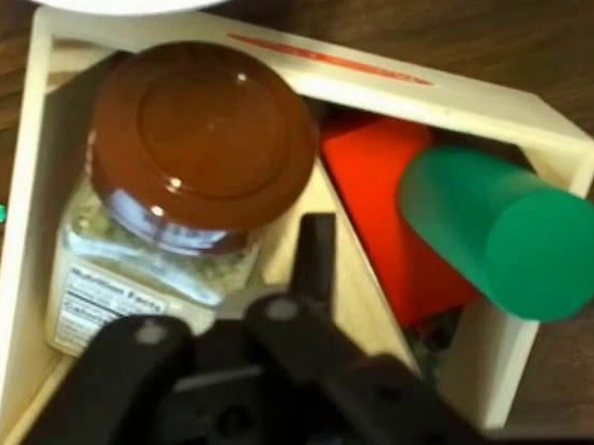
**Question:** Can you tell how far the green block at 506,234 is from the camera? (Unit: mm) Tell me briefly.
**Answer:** The depth of the green block at 506,234 is 157 mm.

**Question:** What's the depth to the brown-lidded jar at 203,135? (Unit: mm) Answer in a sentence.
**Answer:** From the lens, the brown-lidded jar at 203,135 is about 155 mm away.

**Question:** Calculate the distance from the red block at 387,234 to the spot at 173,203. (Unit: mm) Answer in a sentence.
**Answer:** distance from the red block at 387,234 to the spot at 173,203 is roughly 83 mm

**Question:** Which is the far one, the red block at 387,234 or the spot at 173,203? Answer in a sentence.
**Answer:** Of the red block at 387,234 and the spot at 173,203, the more remote from the camera is the red block at 387,234.

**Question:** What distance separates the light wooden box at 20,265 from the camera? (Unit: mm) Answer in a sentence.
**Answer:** Seen from the camera, the light wooden box at 20,265 lies at a depth of 194 mm.

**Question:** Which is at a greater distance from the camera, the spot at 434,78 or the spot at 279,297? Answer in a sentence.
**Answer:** Looking at the spot at 434,78 and the spot at 279,297, the one further back is the spot at 434,78.

